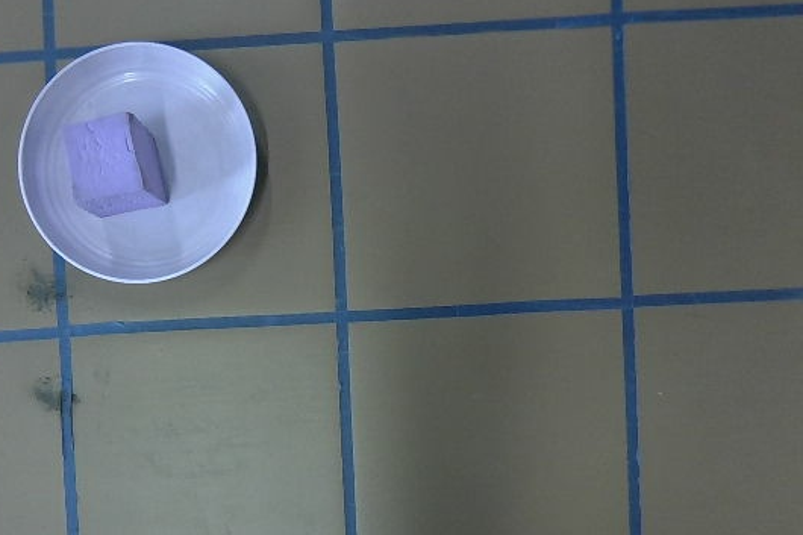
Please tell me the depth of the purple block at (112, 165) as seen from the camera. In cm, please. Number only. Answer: 53.9
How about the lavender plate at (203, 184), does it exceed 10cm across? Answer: Yes
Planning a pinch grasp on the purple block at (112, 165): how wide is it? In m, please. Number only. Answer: 0.075
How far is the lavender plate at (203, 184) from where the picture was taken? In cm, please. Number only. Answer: 59.7
